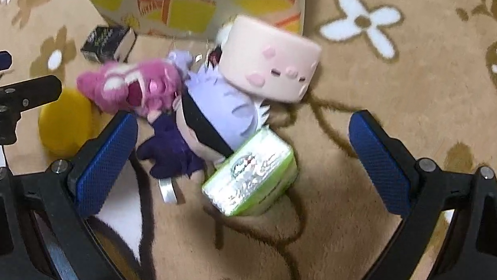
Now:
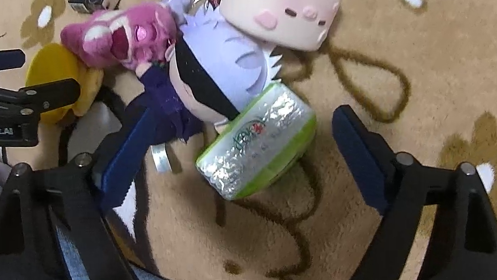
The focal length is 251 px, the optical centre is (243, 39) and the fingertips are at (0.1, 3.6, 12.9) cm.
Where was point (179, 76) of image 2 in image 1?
[185, 122]
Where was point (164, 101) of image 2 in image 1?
[172, 142]
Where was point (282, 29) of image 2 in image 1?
[269, 85]
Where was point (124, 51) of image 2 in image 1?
[138, 101]
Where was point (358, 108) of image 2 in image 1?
[336, 147]
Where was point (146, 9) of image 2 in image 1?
[156, 66]
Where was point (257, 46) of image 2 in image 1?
[249, 99]
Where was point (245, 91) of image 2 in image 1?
[239, 136]
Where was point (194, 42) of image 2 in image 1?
[197, 95]
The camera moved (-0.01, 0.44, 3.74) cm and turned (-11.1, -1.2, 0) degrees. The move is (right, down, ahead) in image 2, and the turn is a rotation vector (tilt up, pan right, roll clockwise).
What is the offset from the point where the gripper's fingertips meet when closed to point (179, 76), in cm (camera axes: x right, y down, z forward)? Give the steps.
Match in image 1: (185, 122)
Lens distortion: too large to triangulate
Depth ~ 15.2 cm
Right of the camera = (x - centre x) * depth / focal length = (179 - 243) * 15.2 / 251 = -3.9 cm
Down from the camera = (y - centre y) * depth / focal length = (76 - 39) * 15.2 / 251 = 2.2 cm
Offset = (right, down, depth) - fingertips = (-3.9, 2.2, 15.2) - (0.1, 3.6, 12.9) = (-4.0, -1.4, 2.3) cm
If I closed now, would that point be between the fingertips? no
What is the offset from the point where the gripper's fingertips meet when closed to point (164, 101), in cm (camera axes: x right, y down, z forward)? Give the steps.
Match in image 1: (172, 142)
Lens distortion: too large to triangulate
Depth ~ 15.4 cm
Right of the camera ~ -5.2 cm
Down from the camera ~ 4.0 cm
Offset = (right, down, depth) - fingertips = (-5.2, 4.0, 15.4) - (0.1, 3.6, 12.9) = (-5.3, 0.4, 2.5) cm
If I closed now, would that point be between the fingertips? no
